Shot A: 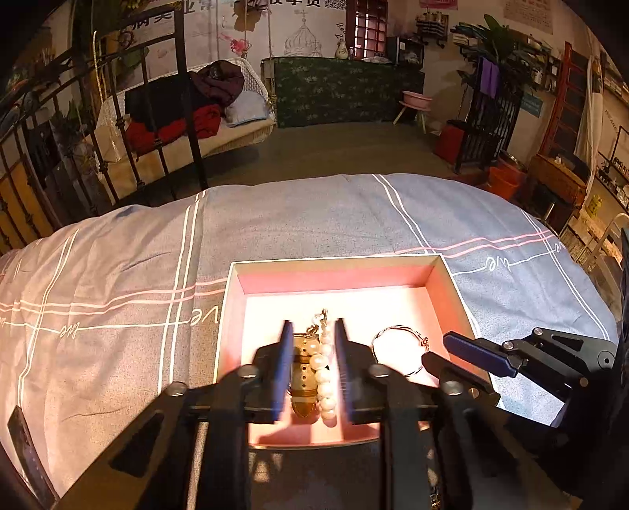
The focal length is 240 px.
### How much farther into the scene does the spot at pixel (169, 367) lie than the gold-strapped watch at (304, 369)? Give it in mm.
51 millimeters

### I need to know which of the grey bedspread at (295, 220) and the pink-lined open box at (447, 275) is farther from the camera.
The grey bedspread

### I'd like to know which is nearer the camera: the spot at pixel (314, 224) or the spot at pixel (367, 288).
The spot at pixel (367, 288)

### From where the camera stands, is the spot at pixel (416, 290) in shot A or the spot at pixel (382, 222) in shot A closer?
The spot at pixel (416, 290) in shot A

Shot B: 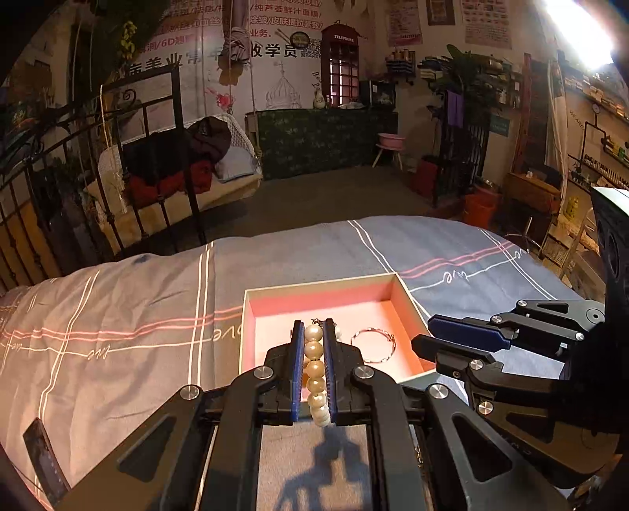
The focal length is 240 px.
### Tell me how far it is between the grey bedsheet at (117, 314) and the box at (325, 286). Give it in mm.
369 millimeters

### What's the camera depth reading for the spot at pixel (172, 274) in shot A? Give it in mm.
268 millimeters

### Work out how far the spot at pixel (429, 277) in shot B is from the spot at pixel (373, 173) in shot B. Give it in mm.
2488 millimeters

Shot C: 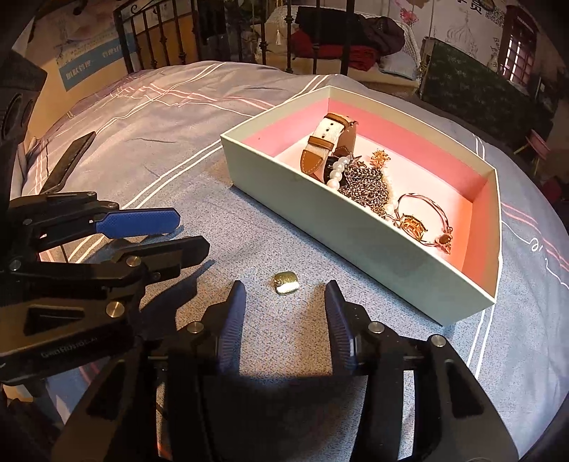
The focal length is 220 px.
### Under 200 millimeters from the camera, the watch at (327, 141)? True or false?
True

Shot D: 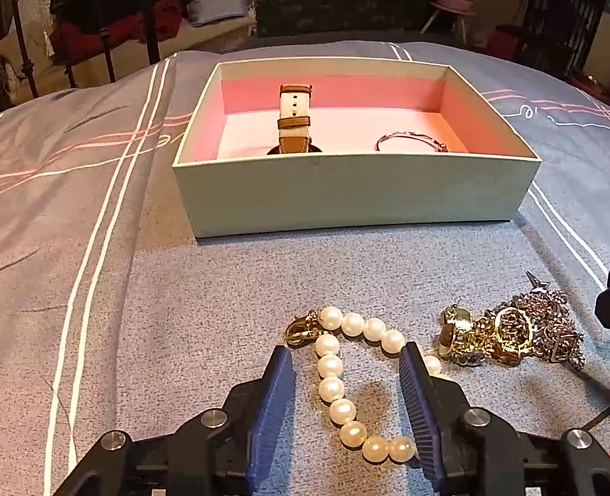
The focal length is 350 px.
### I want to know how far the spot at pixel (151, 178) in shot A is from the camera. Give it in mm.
1011 millimeters

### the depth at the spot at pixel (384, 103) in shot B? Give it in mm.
2601 millimeters

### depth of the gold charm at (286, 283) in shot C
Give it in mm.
127 millimeters

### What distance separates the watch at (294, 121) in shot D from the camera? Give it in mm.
184 millimeters

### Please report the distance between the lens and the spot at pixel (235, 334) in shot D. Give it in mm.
149 millimeters

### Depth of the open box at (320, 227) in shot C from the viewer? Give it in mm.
132 millimeters

